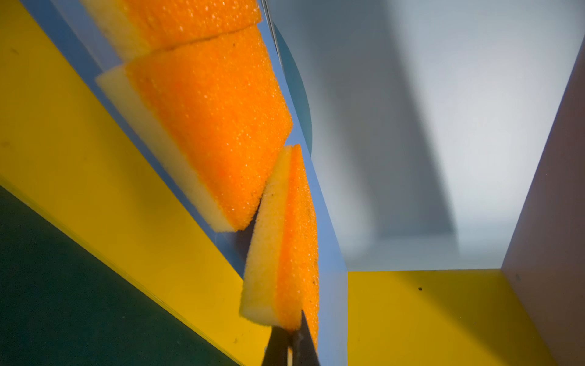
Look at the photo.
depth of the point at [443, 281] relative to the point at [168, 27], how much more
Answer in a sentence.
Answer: The distance from the camera to the point at [443, 281] minus the distance to the point at [168, 27] comes out to 28.5 centimetres.
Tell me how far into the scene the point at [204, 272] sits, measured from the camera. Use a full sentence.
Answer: The image puts the point at [204, 272] at a depth of 25.9 centimetres.
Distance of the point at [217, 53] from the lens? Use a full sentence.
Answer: Measured from the camera, the point at [217, 53] is 9.2 centimetres away.
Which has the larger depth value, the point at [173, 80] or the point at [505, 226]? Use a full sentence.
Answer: Given the point at [173, 80] and the point at [505, 226], the farther one from the lens is the point at [505, 226].
